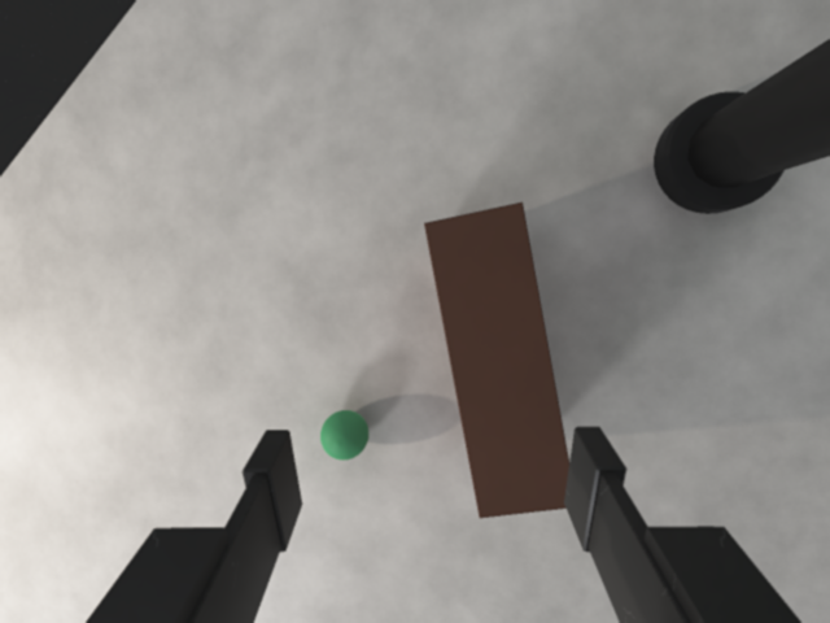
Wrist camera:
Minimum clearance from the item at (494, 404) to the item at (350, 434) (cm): 9 centimetres
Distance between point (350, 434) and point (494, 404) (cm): 15 centimetres
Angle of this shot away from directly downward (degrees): 8°
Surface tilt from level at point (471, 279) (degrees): 0°
